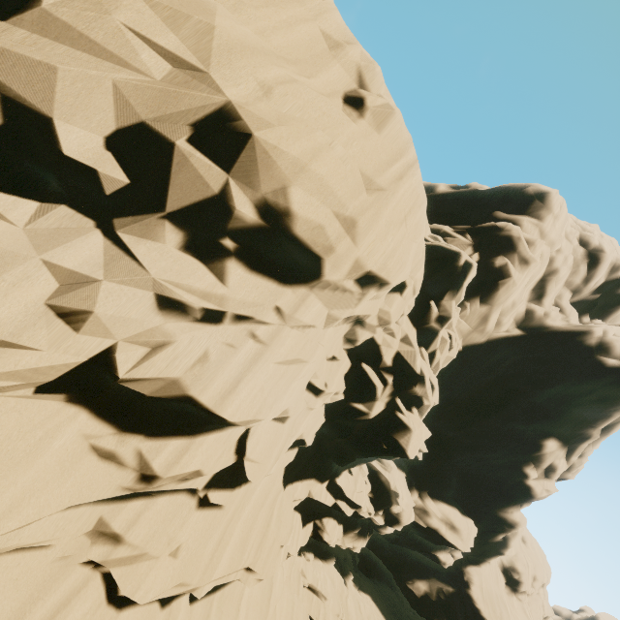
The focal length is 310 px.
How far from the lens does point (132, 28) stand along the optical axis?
14.3 feet

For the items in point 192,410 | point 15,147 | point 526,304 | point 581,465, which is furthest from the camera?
point 581,465

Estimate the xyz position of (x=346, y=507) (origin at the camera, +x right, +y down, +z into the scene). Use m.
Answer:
(2.06, 11.17, 17.56)

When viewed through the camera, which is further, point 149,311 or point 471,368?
point 471,368

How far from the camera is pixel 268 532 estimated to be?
1125cm

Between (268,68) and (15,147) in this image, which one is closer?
(15,147)

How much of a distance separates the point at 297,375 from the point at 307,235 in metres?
4.27

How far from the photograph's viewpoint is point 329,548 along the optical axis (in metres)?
23.0

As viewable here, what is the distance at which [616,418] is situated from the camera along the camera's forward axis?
86.9 feet

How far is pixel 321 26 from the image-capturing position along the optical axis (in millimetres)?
8273

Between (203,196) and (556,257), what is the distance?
28083 mm

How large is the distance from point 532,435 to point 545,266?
1443 centimetres

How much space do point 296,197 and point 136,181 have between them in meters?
2.62

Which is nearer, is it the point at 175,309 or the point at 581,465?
the point at 175,309

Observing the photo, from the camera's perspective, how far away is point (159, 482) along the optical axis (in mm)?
6473

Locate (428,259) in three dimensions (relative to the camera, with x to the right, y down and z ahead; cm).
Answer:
(564, -242, 1473)

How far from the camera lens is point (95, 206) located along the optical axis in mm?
4988

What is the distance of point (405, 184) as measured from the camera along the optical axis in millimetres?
8461

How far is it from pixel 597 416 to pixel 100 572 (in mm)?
35064

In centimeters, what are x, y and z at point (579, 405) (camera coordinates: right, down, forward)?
(2211, 782, 2541)

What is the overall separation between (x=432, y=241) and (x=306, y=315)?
10013 millimetres

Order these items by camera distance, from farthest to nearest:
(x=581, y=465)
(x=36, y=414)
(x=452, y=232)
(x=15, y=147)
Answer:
(x=581, y=465) → (x=452, y=232) → (x=36, y=414) → (x=15, y=147)

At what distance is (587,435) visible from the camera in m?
27.4
